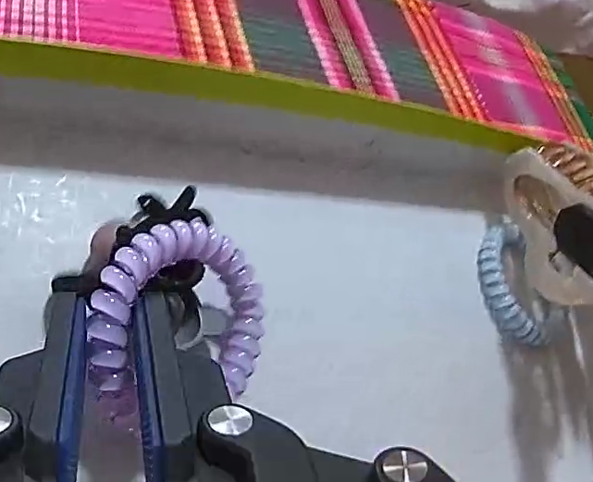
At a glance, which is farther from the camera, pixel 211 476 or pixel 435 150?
pixel 435 150

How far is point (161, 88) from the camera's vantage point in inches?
6.10

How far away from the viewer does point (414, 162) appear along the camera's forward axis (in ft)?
0.71

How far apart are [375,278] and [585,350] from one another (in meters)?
0.13

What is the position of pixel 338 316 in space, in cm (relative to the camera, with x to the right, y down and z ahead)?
(1.4, 2.4, 18.0)

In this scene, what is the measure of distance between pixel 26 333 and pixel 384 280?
119 mm

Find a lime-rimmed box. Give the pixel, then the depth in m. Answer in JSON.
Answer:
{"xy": [119, 67], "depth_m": 0.145}

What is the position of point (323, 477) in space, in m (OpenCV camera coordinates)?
(0.006, 0.034, 0.077)

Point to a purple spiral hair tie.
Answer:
[239, 290]

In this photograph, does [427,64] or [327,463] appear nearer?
[327,463]

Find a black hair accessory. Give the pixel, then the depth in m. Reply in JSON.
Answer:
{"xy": [145, 219], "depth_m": 0.129}

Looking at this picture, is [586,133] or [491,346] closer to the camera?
[491,346]

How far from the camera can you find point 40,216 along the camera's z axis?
143mm

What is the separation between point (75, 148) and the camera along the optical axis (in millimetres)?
155

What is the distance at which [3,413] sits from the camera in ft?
0.24

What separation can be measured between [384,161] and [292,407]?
9.9 cm

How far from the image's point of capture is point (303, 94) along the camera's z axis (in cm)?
17.6

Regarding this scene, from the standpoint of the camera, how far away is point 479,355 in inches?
8.10

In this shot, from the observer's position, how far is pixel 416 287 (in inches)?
8.04

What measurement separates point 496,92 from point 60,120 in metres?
0.26
